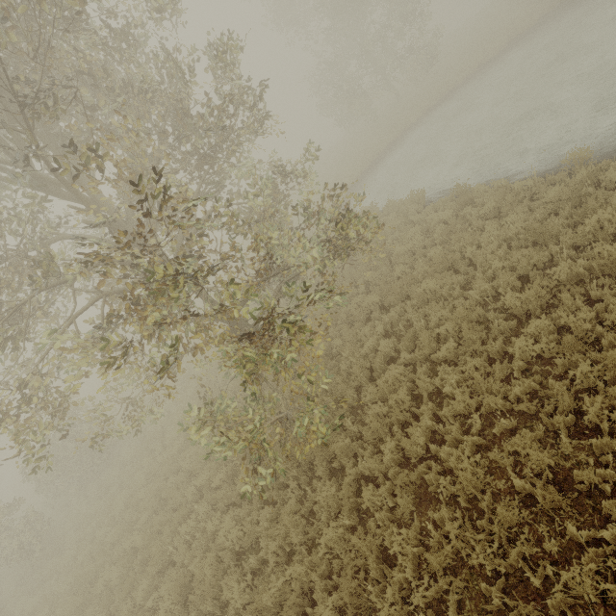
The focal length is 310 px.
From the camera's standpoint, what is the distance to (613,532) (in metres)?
3.95

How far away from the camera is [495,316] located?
7.35 m

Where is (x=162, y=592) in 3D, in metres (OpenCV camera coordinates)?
(-3.73, 7.28, 7.88)

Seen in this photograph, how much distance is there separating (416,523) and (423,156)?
61.8ft

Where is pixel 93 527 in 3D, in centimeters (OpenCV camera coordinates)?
(-890, 914, 1280)

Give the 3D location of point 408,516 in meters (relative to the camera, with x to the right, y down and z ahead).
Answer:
(1.86, 3.86, 5.70)

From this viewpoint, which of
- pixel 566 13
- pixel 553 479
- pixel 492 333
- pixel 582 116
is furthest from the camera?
pixel 566 13

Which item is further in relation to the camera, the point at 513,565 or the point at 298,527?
the point at 298,527

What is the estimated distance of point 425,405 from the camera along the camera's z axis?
665 cm

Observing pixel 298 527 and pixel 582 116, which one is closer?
pixel 298 527

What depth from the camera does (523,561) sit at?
432cm

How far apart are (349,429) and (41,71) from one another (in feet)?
30.1

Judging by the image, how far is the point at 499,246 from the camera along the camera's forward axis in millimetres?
8930

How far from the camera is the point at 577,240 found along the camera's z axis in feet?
23.1

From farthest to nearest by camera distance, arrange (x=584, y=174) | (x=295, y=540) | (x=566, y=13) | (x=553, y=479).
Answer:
(x=566, y=13)
(x=584, y=174)
(x=295, y=540)
(x=553, y=479)

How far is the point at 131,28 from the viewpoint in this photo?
6.96 meters

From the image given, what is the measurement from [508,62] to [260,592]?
2867cm

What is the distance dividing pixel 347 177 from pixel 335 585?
2483 cm

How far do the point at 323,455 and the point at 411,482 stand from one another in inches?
89.1

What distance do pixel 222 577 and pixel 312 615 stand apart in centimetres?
299

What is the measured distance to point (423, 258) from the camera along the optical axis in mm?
10555

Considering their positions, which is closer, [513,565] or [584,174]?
[513,565]

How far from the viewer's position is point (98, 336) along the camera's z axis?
660cm
